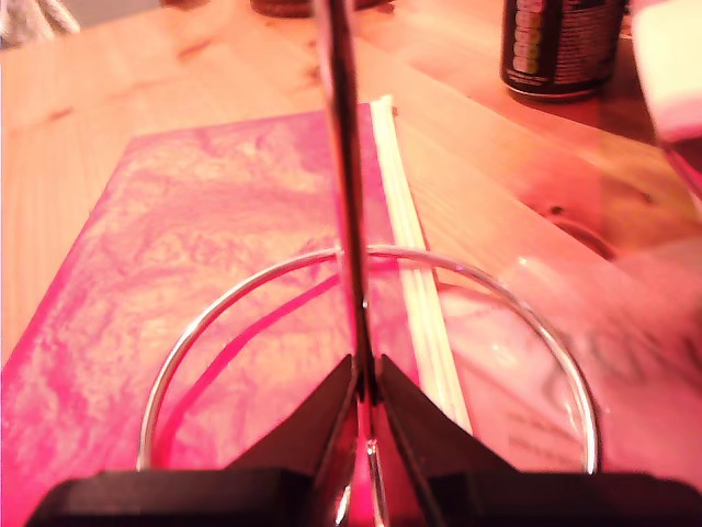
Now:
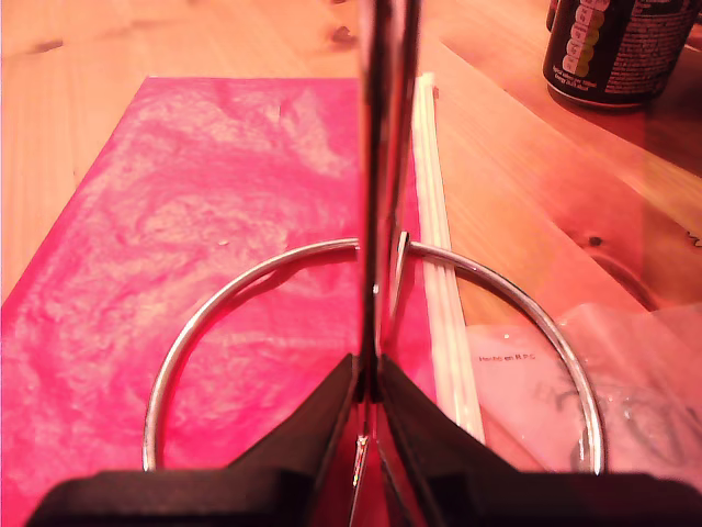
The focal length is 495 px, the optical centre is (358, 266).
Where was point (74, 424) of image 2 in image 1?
[90, 428]
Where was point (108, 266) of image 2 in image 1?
[111, 295]
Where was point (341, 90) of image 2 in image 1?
[309, 121]
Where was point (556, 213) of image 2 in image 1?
[520, 191]
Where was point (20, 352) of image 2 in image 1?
[38, 376]
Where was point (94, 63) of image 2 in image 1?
[90, 130]
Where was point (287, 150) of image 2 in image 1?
[266, 177]
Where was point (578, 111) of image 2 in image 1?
[535, 105]
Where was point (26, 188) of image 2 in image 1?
[35, 240]
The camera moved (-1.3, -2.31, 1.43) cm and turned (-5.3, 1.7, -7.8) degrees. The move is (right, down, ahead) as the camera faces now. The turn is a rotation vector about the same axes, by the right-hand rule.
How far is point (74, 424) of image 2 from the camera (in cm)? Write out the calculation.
Same point in image 1: (90, 428)
Lens distortion: small
With the camera's turn undone = (90, 428) rotated by (5.3, -1.7, 7.8) degrees = (61, 343)
Disparity in y = 343 − 424 = -81 px
Pixels from centre = 343 − 266 = 77 px
Depth = (focal length × move down − pixels from centre × move ahead) ÷ disparity = (495 × (-2.31) − 77 × 1.43) ÷ (-81) = (-1143.45 − 110.11) ÷ (-81) = -1253.56 ÷ (-81) = 15.5 cm
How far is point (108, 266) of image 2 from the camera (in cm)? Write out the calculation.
Same point in image 1: (111, 295)
Lens distortion: small
With the camera's turn undone = (111, 295) rotated by (5.3, -1.7, 7.8) degrees = (93, 214)
Disparity in y = 214 − 266 = -52 px
Pixels from centre = 214 − 266 = -52 px
Depth = (focal length × move down − pixels from centre × move ahead) ÷ disparity = (495 × (-2.31) − (-52) × 1.43) ÷ (-52) = (-1143.45 − (-74.36)) ÷ (-52) = -1069.09 ÷ (-52) = 20.6 cm
